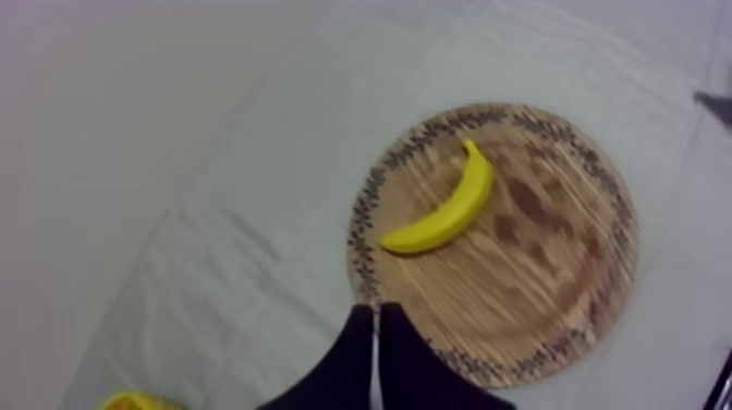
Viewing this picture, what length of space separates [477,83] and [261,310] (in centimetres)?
40.8

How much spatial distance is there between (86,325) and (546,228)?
606mm

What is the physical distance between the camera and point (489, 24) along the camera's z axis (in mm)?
555

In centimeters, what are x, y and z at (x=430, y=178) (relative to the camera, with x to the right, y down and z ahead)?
(7.8, -3.6, 49.9)

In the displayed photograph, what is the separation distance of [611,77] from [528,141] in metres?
0.154

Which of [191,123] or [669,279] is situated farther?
[191,123]

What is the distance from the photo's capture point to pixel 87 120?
37.9cm

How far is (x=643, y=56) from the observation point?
1.476ft

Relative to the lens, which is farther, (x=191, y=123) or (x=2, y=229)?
(x=191, y=123)

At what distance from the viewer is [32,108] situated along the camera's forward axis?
0.321 metres

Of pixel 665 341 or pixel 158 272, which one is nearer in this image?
pixel 665 341

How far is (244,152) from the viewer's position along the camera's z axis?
57.0cm

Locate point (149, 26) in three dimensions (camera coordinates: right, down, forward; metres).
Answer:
(-0.237, -0.200, 0.388)

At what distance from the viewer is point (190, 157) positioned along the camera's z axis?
51.0cm

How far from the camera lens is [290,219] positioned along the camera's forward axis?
54.4cm

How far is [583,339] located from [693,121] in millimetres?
306

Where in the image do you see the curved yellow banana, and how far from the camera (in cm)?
(441, 213), 46.5 cm

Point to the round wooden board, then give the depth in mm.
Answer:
[524, 273], 432 mm

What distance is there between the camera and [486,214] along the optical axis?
0.464m
